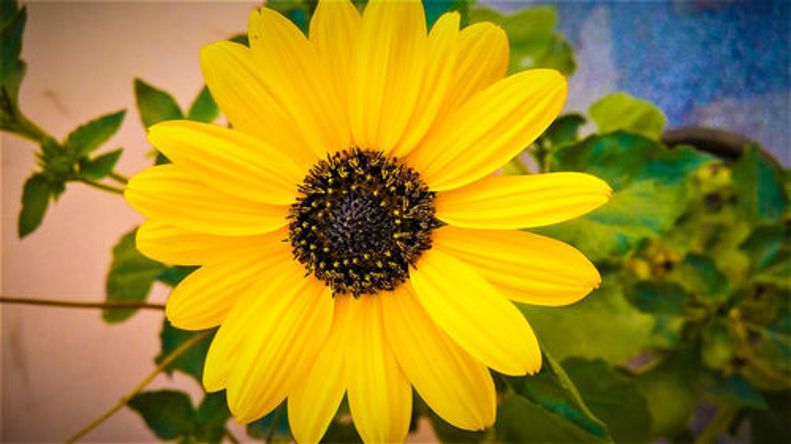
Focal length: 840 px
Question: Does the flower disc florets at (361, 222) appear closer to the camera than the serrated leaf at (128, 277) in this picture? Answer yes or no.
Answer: yes

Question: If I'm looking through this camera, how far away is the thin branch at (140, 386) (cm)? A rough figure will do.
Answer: 15 centimetres

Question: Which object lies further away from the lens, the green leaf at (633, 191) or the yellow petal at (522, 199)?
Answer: the green leaf

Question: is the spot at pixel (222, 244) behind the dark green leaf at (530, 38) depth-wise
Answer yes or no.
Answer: no

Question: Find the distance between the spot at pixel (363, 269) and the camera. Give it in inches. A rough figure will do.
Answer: 5 inches

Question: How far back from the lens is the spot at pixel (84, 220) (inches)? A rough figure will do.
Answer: 9 inches

